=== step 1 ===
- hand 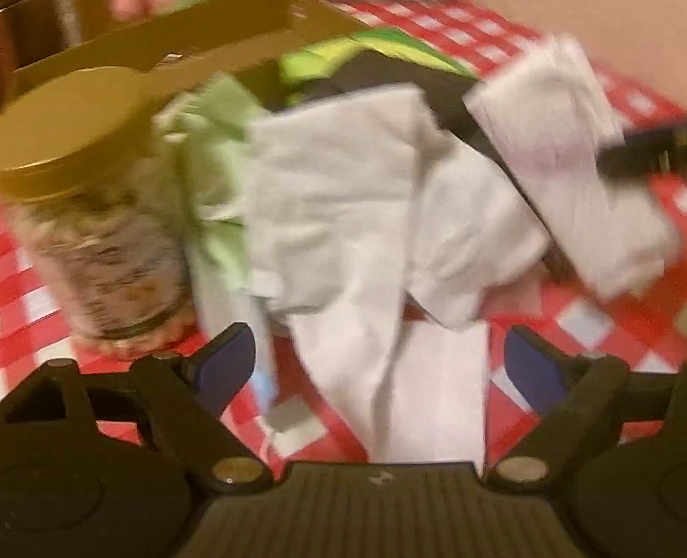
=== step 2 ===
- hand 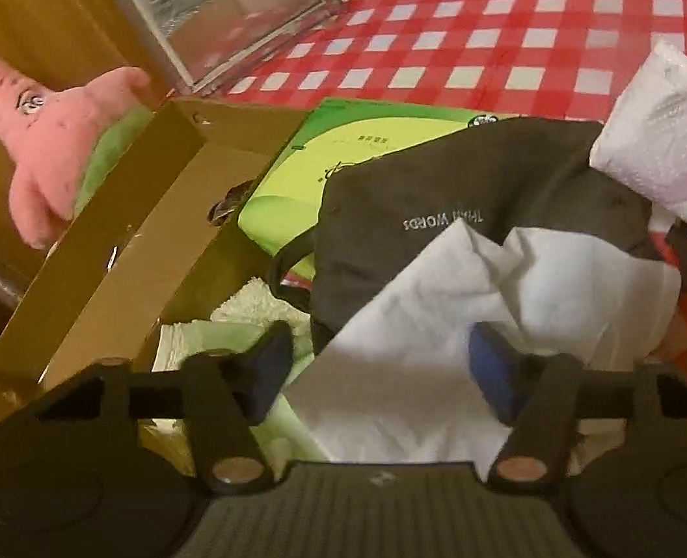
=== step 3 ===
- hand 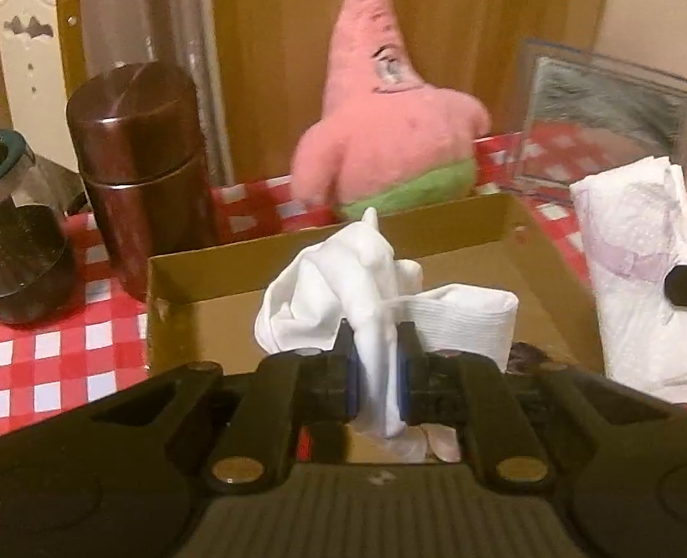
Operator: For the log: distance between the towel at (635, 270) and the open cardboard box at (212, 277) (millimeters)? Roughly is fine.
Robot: It's about 328 mm.
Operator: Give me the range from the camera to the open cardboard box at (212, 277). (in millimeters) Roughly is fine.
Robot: Estimated at 411 mm.
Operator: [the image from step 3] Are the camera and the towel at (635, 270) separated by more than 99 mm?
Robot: Yes.
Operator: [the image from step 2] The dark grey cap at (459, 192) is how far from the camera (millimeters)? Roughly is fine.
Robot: The depth is 181 mm.
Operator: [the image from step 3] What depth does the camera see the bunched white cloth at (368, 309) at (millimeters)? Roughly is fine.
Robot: It's roughly 128 mm from the lens.
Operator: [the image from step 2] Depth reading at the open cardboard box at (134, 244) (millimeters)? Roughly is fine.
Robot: I'd estimate 440 mm.
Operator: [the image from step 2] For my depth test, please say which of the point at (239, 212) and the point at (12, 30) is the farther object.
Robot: The point at (12, 30) is the more distant one.
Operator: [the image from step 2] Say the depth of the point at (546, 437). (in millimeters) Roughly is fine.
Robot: Its depth is about 69 mm.
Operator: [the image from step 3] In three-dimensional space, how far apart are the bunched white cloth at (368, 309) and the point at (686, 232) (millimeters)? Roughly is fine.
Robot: I'd say 160 mm.
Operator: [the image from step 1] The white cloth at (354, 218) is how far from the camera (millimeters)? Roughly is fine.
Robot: Roughly 230 mm.
